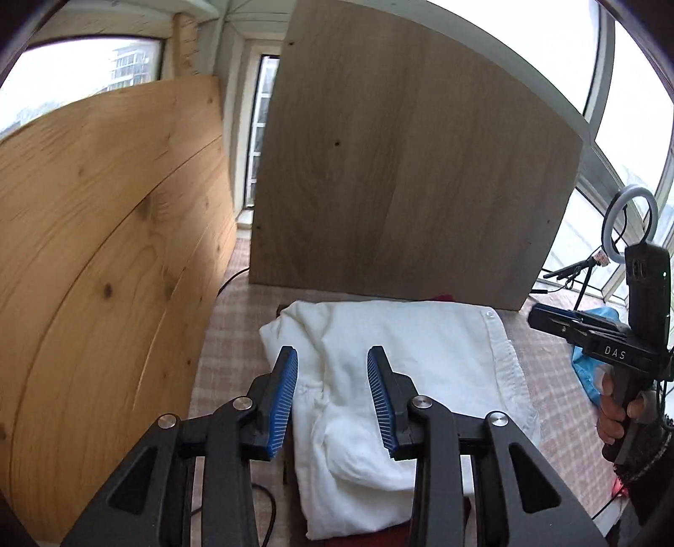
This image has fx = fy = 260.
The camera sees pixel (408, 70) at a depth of 215 millimetres.
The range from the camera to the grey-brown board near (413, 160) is 284 millimetres.
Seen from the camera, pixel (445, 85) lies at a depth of 225 millimetres.
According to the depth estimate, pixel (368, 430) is 160 millimetres from the camera.
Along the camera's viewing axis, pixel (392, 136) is 265 millimetres out.
